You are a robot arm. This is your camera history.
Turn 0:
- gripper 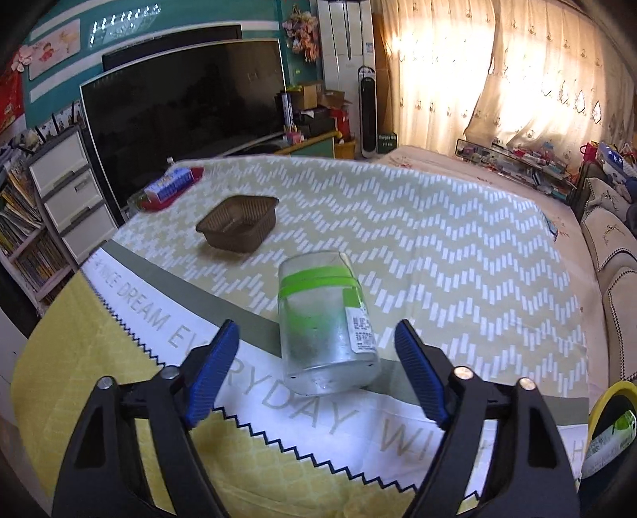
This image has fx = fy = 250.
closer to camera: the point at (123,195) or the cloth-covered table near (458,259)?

the cloth-covered table near (458,259)

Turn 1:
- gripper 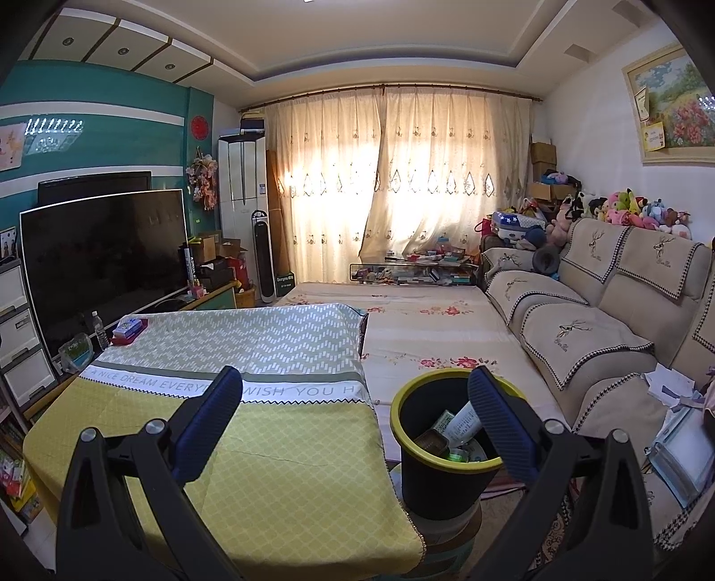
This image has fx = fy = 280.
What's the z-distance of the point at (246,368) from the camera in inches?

approx. 17.1 in

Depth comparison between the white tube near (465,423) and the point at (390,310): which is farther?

the point at (390,310)

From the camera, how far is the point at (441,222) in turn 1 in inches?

approx. 109.7 in

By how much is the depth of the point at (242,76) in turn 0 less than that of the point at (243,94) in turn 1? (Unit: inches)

38.6 in

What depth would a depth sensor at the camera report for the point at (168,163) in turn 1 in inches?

approx. 73.4 in

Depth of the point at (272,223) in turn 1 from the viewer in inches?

approx. 112.9 in

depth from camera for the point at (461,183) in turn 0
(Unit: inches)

approx. 9.9 in

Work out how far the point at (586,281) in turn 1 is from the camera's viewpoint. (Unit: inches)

approx. 53.6 in

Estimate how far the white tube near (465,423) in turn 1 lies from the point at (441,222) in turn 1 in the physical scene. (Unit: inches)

approx. 105.4 in

